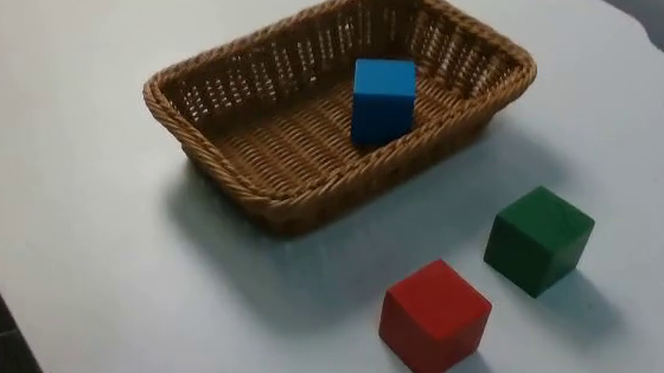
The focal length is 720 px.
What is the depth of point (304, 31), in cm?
66.5
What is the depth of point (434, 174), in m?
0.621
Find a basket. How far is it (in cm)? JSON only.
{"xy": [266, 206], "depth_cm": 50.4}
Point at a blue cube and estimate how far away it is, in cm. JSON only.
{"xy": [383, 97], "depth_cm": 59.1}
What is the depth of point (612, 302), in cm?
52.8
